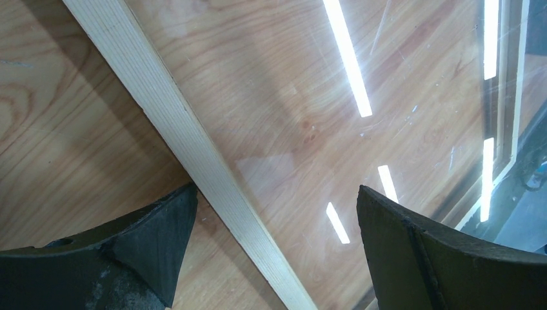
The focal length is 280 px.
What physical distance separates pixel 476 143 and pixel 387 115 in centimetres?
19.0

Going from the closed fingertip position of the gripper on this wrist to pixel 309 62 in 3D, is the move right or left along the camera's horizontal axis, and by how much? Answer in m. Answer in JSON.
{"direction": "right", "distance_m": 0.021}

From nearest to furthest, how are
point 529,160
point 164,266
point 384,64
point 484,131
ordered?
point 164,266 < point 384,64 < point 484,131 < point 529,160

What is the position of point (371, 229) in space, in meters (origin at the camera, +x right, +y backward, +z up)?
(0.042, -0.125, -0.032)

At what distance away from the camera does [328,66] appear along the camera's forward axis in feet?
0.608

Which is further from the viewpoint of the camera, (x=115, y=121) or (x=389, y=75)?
(x=389, y=75)

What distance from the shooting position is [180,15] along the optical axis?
0.130m

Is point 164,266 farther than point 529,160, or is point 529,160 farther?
point 529,160

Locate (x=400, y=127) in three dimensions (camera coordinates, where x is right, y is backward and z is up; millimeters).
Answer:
(108, -246, 27)

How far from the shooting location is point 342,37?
18.6cm

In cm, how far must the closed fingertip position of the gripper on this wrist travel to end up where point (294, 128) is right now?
5.0

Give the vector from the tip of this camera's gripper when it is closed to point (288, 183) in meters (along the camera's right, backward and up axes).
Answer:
(0.008, -0.042, 0.000)

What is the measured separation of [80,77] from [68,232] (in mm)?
70

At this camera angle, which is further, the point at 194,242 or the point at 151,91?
the point at 194,242

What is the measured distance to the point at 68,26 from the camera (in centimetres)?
10.9

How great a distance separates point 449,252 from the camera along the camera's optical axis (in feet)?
0.231

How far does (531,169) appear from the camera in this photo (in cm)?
47.5

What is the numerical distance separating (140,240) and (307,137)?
12.7cm

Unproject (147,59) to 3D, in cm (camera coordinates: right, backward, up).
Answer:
(-5.4, -11.4, 4.0)

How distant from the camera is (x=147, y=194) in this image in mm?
141

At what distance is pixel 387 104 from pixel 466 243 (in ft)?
0.557

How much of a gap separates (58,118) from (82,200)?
1.49 inches

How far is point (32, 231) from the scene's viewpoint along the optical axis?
0.119 m

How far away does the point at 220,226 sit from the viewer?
6.66 inches

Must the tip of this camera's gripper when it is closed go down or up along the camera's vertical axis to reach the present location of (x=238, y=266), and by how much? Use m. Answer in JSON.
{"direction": "down", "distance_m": 0.054}

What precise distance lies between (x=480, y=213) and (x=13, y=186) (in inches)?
19.79

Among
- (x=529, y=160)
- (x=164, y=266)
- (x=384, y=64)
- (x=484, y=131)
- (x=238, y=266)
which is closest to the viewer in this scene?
(x=164, y=266)
